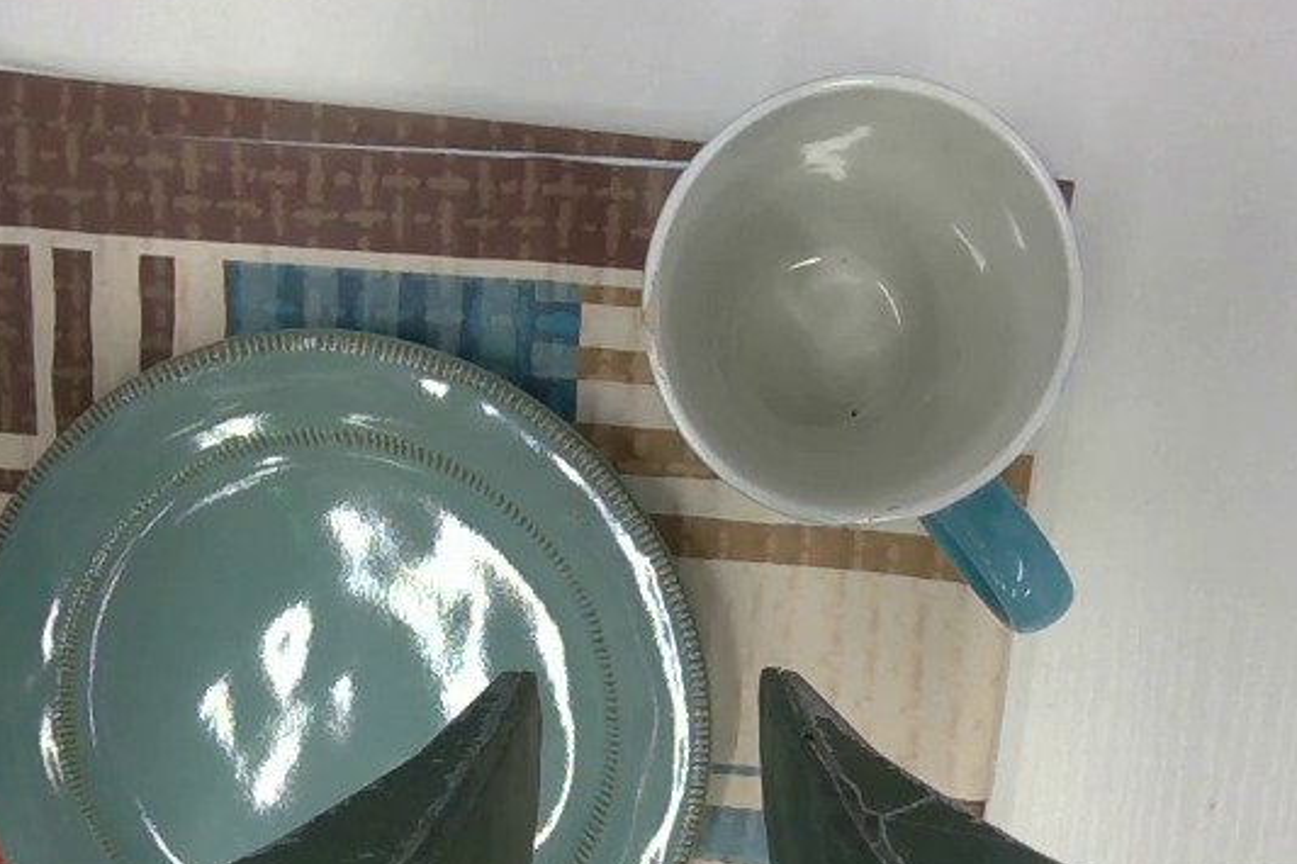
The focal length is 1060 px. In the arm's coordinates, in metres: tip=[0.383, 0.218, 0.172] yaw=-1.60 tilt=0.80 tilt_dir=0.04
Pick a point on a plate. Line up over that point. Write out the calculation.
Plate: at (322, 531)
Where the gripper would land: (688, 585)
Error right in the picture ≈ -0.106 m
Error up in the picture ≈ 0.014 m
Picture right, in the arm's axes = (cos(yaw), sin(yaw)) = (cos(-1.60), sin(-1.60)) = (-0.029, -1.000)
Picture up, in the arm's axes = (-sin(yaw), cos(yaw)) = (1.000, -0.029)
Move = error right × picture right + error up × picture up = -0.106 × (-0.029, -1.000) + 0.014 × (1.000, -0.029) = (0.017, 0.106) m
New position = tip + move = (0.383, 0.218) + (0.017, 0.106) = (0.400, 0.324) m
Length of the move = √(0.017² + 0.106²) = 0.107 m
Lined up before the move (within 0.02 m)? 0.107 ≥ 0.02, so no
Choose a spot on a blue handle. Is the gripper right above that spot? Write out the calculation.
Blue handle: at (994, 543)
Where the gripper would land: (688, 585)
Error right in the picture ≈ 0.066 m
Error up in the picture ≈ 0.016 m
Picture right, in the arm's axes = (cos(yaw), sin(yaw)) = (cos(-1.60), sin(-1.60)) = (-0.029, -1.000)
Picture up, in the arm's axes = (-sin(yaw), cos(yaw)) = (1.000, -0.029)
Move = error right × picture right + error up × picture up = 0.066 × (-0.029, -1.000) + 0.016 × (1.000, -0.029) = (0.014, -0.066) m
New position = tip + move = (0.383, 0.218) + (0.014, -0.066) = (0.397, 0.152) m
Length of the move = √(0.014² + (-0.066)²) = 0.067 m
Lined up (within 0.02 m)? 0.067 ≥ 0.02, so no
